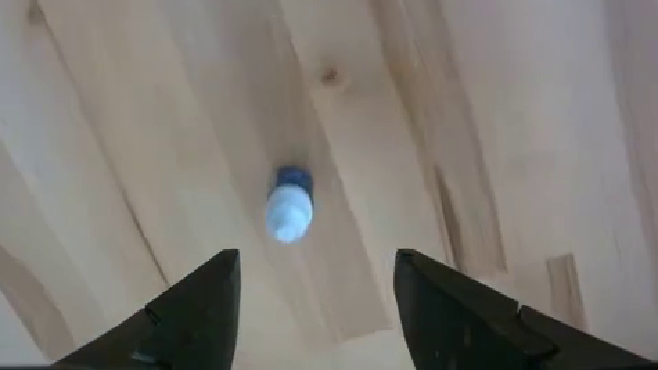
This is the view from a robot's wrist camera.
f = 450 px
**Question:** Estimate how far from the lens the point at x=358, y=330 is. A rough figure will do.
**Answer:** ~9 in

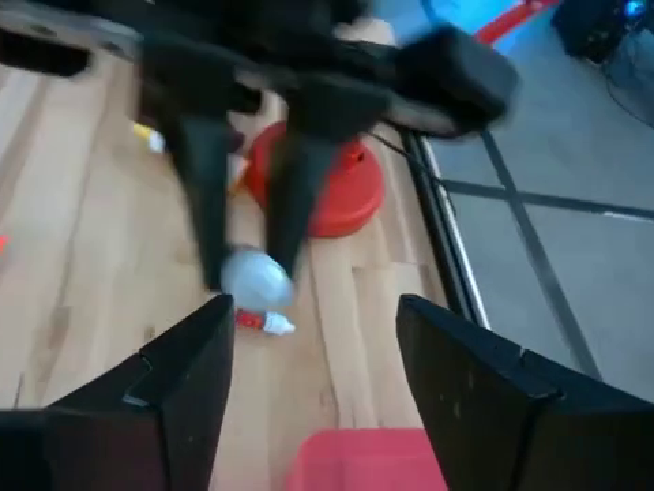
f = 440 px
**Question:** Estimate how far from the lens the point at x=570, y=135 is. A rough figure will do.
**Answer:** ~101 in

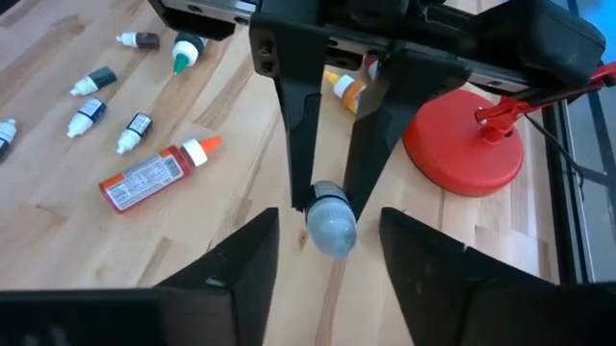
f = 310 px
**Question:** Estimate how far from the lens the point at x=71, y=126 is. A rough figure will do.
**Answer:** ~13 in

